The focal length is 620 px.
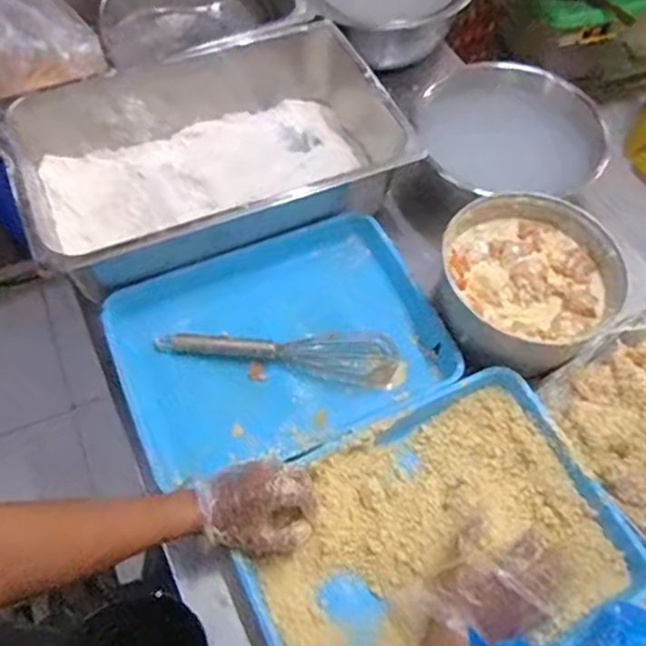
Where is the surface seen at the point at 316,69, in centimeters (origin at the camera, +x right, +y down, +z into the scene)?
(-1.1, -41.5, 101.8)

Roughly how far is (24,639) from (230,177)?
0.751 meters

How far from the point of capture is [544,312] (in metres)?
0.808

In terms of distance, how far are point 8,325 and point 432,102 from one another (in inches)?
54.44

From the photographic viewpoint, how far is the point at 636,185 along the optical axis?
2069mm

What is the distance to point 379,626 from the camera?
67.5 cm

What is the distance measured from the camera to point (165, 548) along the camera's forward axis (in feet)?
2.305

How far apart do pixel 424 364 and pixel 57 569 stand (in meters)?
0.504

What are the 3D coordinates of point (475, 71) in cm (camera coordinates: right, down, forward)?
(23.1, -38.1, 94.1)

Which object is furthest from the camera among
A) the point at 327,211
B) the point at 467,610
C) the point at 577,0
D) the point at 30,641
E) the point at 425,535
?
the point at 577,0

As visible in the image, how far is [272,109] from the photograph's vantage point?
3.414 feet

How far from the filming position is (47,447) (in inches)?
67.16

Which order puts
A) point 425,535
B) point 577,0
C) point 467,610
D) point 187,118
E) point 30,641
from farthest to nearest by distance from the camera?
point 577,0, point 187,118, point 425,535, point 467,610, point 30,641

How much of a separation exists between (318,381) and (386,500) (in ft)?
0.580

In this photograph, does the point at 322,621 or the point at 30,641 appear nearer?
the point at 30,641

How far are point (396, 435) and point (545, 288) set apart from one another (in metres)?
0.275

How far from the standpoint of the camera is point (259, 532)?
2.150 feet

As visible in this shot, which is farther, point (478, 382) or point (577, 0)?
point (577, 0)

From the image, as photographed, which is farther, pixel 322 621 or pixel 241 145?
pixel 241 145

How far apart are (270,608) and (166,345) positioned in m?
0.348

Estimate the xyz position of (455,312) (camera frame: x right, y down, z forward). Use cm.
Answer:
(18.0, -1.4, 84.8)

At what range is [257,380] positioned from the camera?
80.7 centimetres

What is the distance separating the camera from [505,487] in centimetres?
74.2
